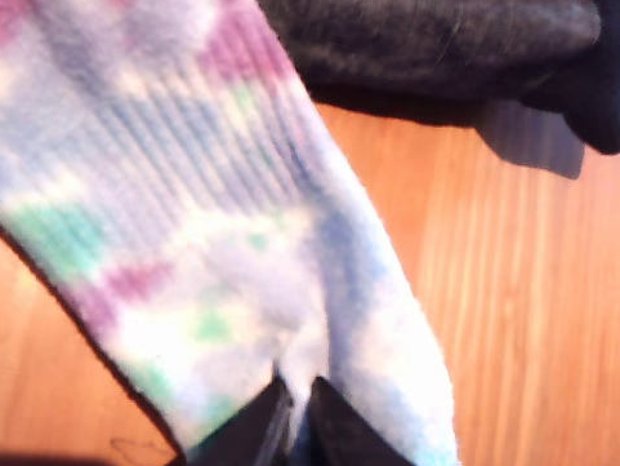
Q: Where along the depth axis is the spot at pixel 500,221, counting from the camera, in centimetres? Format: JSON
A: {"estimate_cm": 16.2}
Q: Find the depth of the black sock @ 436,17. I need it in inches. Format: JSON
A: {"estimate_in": 5.2}
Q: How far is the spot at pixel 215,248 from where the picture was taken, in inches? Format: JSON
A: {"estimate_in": 4.8}
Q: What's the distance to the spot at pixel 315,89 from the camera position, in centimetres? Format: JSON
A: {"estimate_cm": 14.8}
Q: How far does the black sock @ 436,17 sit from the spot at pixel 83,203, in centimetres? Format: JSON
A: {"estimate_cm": 8.4}
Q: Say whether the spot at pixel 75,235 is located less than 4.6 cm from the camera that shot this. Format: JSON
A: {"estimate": false}
